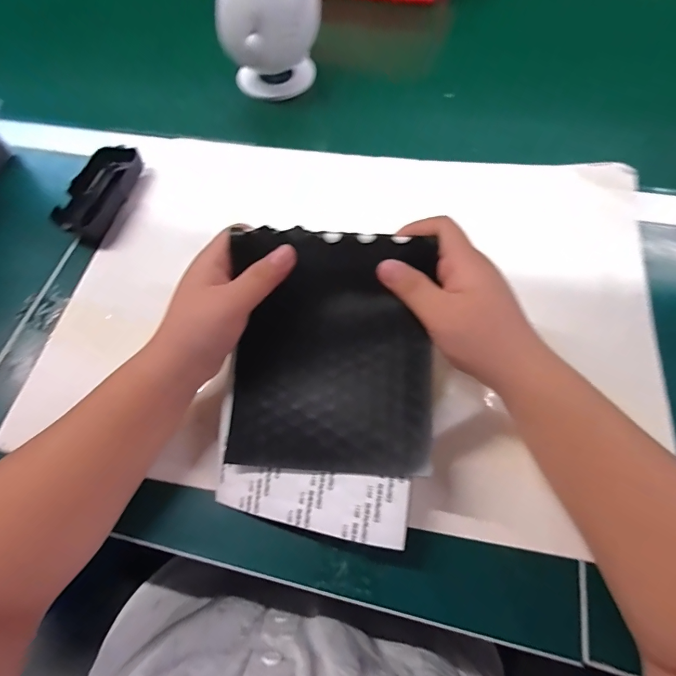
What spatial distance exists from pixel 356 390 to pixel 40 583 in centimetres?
22.7

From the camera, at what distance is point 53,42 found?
2.578ft

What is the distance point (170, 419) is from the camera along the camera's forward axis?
267mm

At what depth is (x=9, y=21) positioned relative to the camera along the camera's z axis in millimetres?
687

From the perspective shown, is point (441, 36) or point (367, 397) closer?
point (367, 397)

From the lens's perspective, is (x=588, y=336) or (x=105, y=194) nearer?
(x=588, y=336)

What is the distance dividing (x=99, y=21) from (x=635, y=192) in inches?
40.29

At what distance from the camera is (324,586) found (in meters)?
0.253

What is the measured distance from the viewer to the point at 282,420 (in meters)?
0.261

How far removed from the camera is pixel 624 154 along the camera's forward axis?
2.284ft

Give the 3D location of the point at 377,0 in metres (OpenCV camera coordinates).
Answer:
(0.055, -0.470, 0.553)

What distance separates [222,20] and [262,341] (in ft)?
1.151

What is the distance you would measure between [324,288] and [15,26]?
890 millimetres

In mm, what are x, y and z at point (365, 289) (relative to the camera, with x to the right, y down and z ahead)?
(18, -32, 260)

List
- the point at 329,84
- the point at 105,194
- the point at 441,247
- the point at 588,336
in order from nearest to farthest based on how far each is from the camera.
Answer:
the point at 441,247
the point at 588,336
the point at 105,194
the point at 329,84

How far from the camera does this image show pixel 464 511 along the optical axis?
265mm

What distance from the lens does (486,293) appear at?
0.226 m

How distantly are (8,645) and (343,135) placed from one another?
70.9 centimetres

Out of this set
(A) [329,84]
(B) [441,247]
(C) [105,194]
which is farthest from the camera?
(A) [329,84]

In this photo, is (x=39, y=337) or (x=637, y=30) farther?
(x=637, y=30)

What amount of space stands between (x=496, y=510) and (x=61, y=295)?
41.2 cm

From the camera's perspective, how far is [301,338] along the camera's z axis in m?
0.265

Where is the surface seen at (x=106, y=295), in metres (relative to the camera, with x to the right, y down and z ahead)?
(-0.216, -0.040, 0.366)
